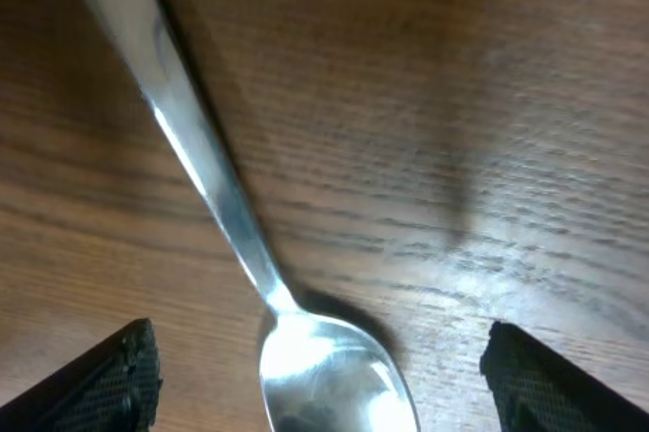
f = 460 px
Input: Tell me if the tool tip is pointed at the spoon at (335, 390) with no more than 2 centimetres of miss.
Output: no
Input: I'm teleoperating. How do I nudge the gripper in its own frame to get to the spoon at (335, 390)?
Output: 0.4 centimetres to the right / 3.8 centimetres down / 2.1 centimetres forward
